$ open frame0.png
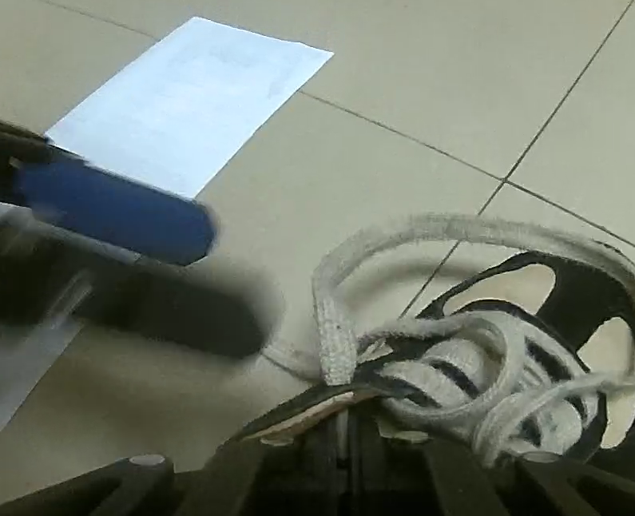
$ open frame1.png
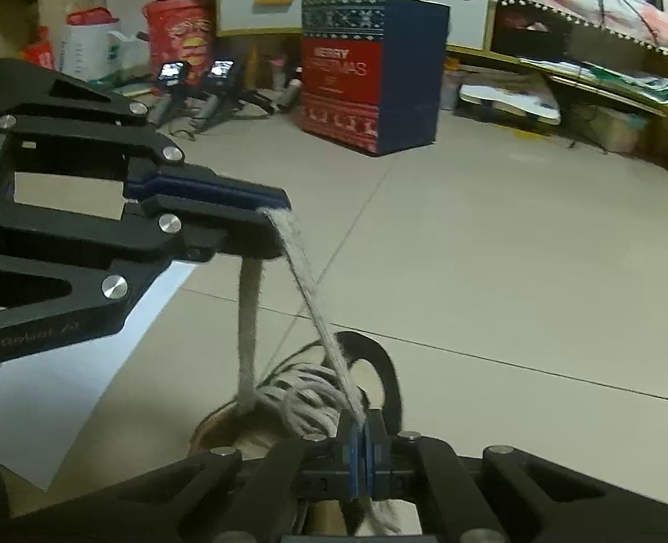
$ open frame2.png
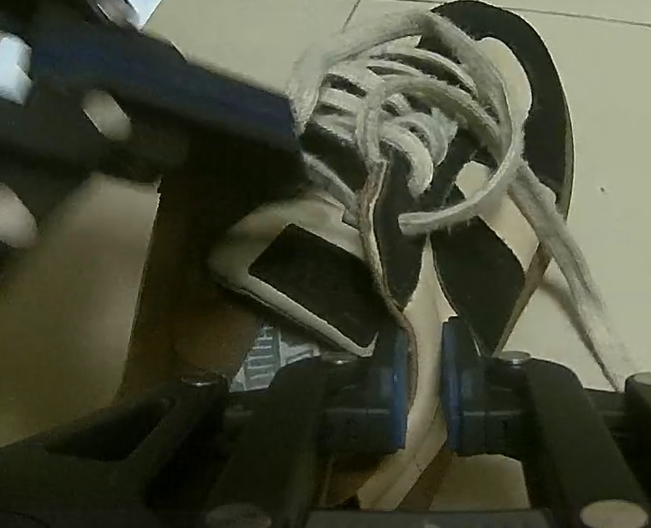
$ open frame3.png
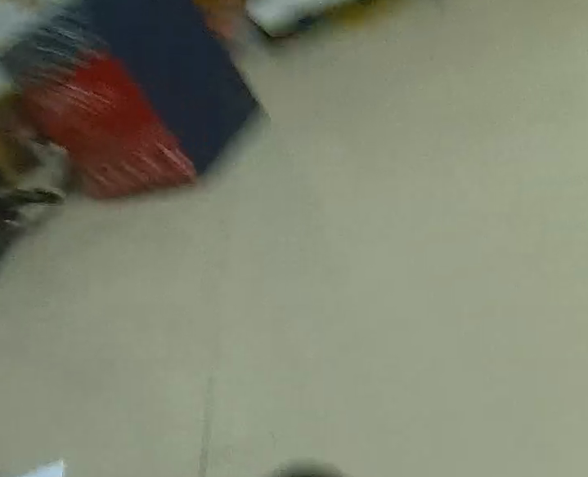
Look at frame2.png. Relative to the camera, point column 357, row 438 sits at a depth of 10 centimeters.
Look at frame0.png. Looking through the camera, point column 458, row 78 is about 34 centimeters away.
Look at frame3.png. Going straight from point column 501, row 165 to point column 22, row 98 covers 60 centimeters.
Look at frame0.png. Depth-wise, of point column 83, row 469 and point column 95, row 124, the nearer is point column 83, row 469.
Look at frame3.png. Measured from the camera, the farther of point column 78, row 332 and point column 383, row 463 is point column 78, row 332.
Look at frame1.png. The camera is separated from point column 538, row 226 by 56 centimeters.
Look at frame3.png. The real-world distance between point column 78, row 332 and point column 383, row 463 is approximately 41 centimeters.
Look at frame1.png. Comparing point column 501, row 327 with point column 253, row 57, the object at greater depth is point column 253, row 57.
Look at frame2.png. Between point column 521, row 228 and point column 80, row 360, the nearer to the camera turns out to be point column 521, row 228.
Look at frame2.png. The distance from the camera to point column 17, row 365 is 26 centimeters.
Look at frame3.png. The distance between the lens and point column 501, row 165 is 54 centimeters.
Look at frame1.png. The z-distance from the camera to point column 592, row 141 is 100 centimeters.
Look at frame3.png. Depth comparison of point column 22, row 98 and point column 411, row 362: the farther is point column 22, row 98.
